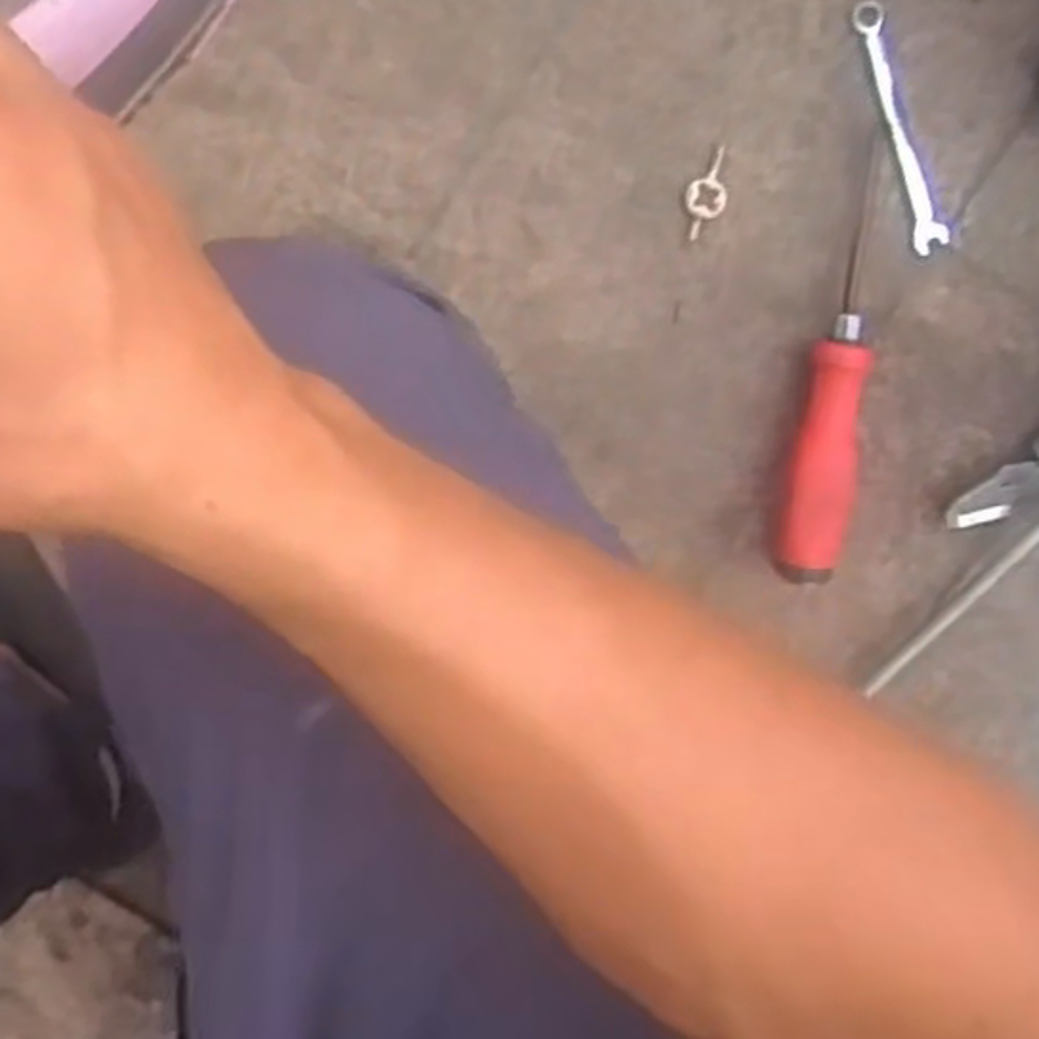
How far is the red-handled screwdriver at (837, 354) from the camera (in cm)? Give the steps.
Edges: (879, 137), (798, 582)
Real size across the view ≈ 20.6 cm
Apparent size = √((879 - 798)² + (582 - 137)²) = 452 px
Focal length ≈ 1370 px
Depth = focal length · real size / apparent size = 1370 · 20.6 / 452 = 62.4 cm
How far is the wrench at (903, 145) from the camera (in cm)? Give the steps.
Edges: (865, 0), (934, 252)
Real size across the view ≈ 11.8 cm
Apparent size = √((934 - 865)² + (252 - 0)²) = 261 px
Depth = focal length · real size / apparent size = 1370 · 11.8 / 261 = 61.9 cm
